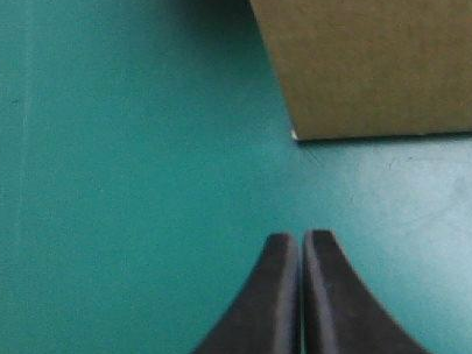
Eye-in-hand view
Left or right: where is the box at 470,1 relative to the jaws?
Right.
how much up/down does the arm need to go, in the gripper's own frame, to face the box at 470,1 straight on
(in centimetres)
Up: 4.6 cm.
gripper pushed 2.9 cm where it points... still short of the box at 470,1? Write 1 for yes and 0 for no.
1
